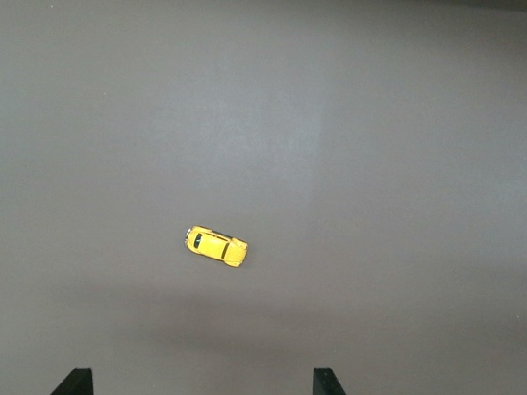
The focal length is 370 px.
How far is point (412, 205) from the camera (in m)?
0.66
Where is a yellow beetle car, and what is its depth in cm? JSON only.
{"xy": [207, 242], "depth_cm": 63.5}
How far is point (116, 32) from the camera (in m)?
0.63
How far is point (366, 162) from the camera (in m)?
0.65
